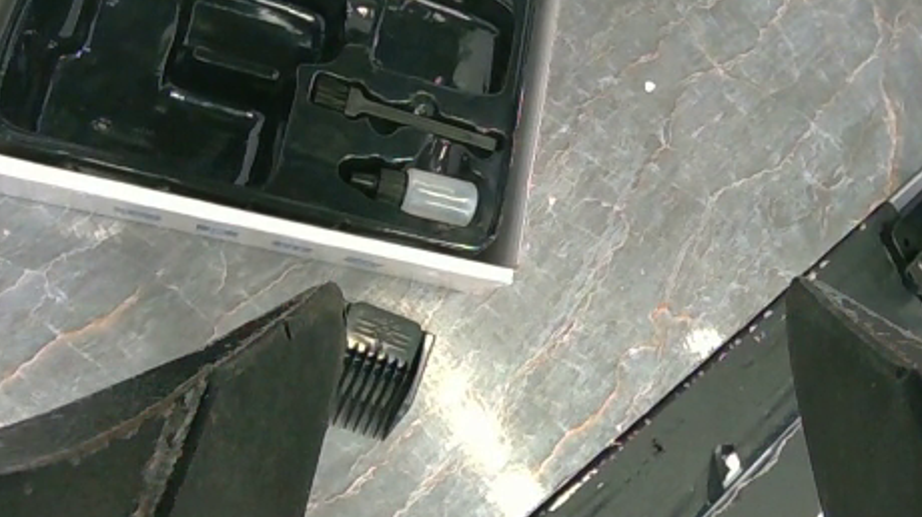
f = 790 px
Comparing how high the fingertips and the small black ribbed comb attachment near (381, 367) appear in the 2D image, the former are higher.
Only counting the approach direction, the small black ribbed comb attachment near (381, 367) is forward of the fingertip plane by 8 centimetres.
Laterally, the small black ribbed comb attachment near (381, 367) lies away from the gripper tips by 8 centimetres left.
